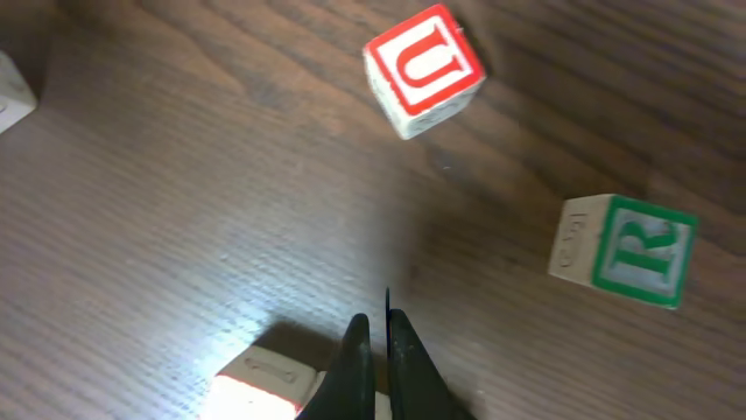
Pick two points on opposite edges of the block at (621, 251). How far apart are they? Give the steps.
True size: about 3.0 cm
Edges: (611, 292), (636, 199)
Apparent size = sqrt((636 - 611)^2 + (292 - 199)^2) = 96 px
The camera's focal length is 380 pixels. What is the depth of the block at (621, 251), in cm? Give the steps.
Distance = focal length * true size / apparent size = 380 * 3.0 / 96 = 11.9 cm
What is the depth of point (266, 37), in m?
0.158
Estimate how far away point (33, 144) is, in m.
0.162
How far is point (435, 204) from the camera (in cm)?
15.0
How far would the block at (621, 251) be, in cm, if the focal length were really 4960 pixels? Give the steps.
Distance = focal length * true size / apparent size = 4960 * 3.0 / 96 = 155.0 cm
